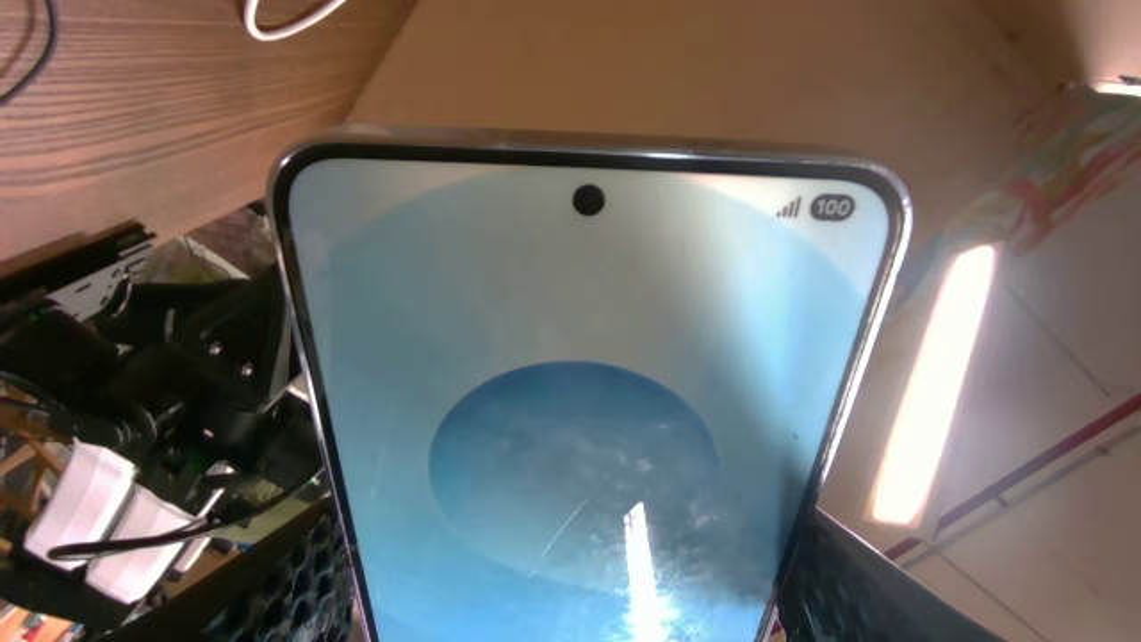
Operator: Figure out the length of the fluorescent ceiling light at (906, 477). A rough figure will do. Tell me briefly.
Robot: around 1090 mm
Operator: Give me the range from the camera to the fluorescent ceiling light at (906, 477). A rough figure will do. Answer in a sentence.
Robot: The depth is 2101 mm.
